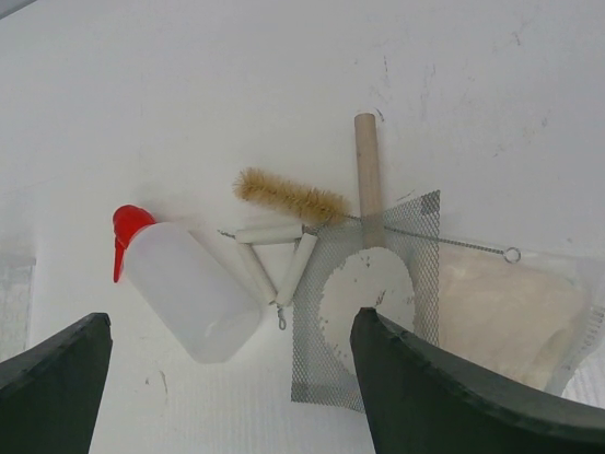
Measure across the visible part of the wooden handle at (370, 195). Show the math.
True size ≈ 8.8 cm
Opposite edges: (363, 114), (375, 246)
Size in the image = √((375 − 363)² + (246 − 114)²) = 133 px
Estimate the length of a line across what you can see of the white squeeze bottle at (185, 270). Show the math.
True size ≈ 5.7 cm
Opposite edges: (151, 306), (205, 251)
Size in the image = √((205 − 151)² + (306 − 251)²) = 77 px
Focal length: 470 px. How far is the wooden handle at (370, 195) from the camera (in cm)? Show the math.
Depth = focal length × true size / size in the image = 470 × 8.8 / 133 = 31.1 cm
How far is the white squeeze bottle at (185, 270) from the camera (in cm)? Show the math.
Depth = focal length × true size / size in the image = 470 × 5.7 / 77 = 34.8 cm
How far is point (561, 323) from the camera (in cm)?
26.2
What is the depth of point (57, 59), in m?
0.533
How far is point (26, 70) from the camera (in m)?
0.555
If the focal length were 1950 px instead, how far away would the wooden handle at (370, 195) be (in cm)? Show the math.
Depth = focal length × true size / size in the image = 1950 × 8.8 / 133 = 129.0 cm
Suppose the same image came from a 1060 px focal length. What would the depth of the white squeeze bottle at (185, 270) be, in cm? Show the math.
Depth = focal length × true size / size in the image = 1060 × 5.7 / 77 = 78.5 cm
